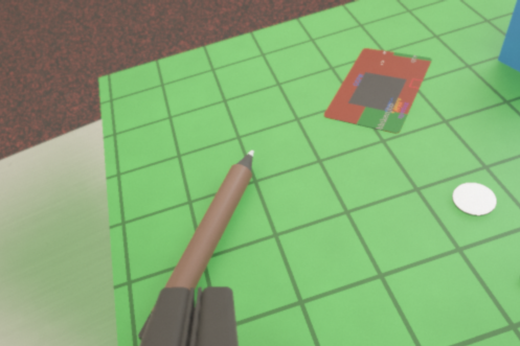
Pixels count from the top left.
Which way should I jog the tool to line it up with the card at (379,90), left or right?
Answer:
Right
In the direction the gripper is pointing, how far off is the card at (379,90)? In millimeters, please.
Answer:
231 millimeters
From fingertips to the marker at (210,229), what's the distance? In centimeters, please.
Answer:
14.1 centimeters
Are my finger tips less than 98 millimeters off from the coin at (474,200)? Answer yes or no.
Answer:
No
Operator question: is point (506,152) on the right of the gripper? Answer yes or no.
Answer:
Yes
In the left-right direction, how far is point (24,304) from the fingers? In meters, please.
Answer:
Left 0.114 meters
